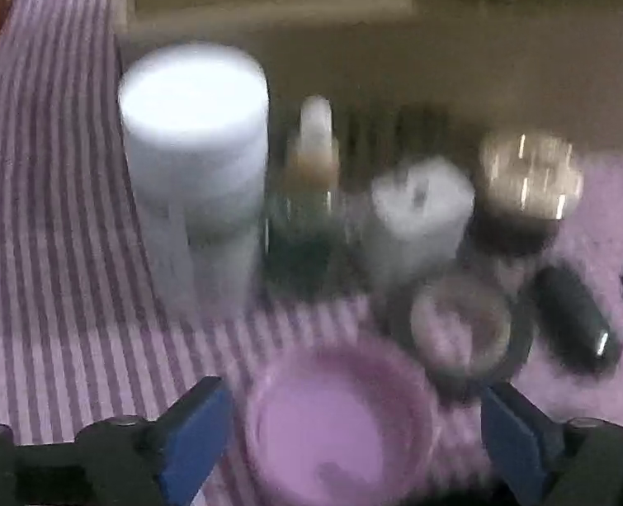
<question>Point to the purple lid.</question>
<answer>(340, 447)</answer>
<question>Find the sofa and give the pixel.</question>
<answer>I can't see the sofa here.</answer>
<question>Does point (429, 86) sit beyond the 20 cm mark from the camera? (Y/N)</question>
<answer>Y</answer>
